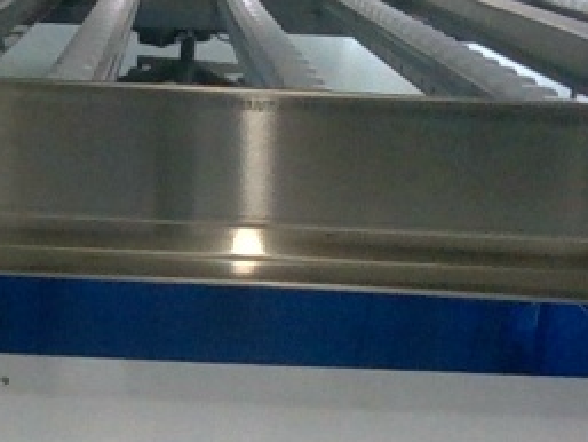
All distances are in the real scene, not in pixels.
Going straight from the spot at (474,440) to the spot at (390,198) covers 15.3 centimetres.
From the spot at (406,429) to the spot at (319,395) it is 5.1 centimetres.
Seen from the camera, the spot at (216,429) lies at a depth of 48.5 centimetres.
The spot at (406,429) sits 50.9 centimetres from the camera.
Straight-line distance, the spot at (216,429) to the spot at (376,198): 15.1 centimetres.
